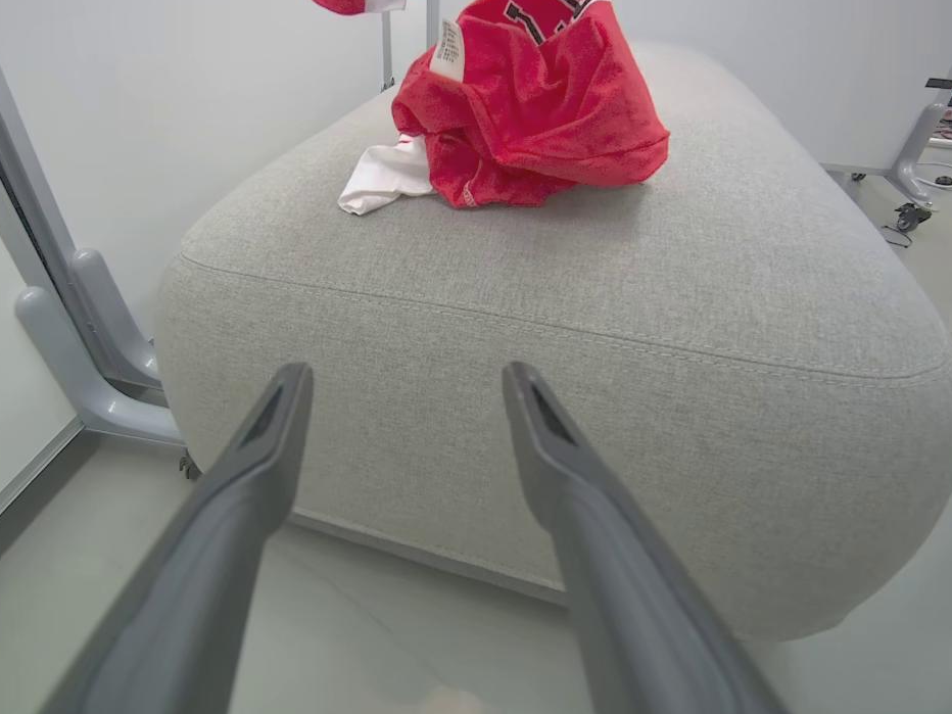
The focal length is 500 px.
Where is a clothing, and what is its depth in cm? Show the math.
Pixel: (537, 109)
Edges: (425, 149), (633, 57)
Size in pixels = √((633 − 425)² + (149 − 57)²) = 227 px
True size ≈ 13.1 cm
Depth = focal length × true size ÷ size in pixels = 500 × 13.1 ÷ 227 = 28.9 cm
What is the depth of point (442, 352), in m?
0.298
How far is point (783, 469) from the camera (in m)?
0.257
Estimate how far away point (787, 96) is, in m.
1.149
